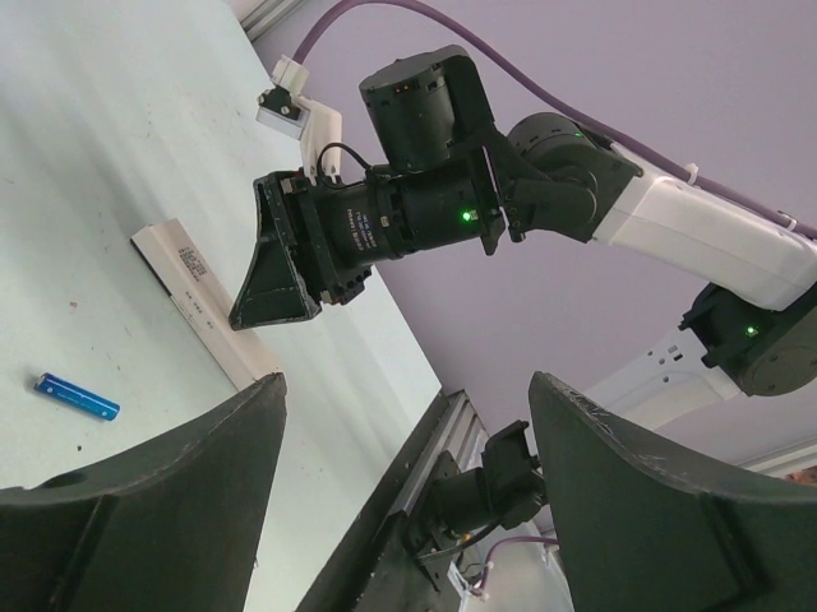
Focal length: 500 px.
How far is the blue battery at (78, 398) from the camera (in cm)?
25.6
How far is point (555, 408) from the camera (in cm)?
12.3
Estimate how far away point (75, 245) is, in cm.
32.7
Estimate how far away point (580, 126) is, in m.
0.333
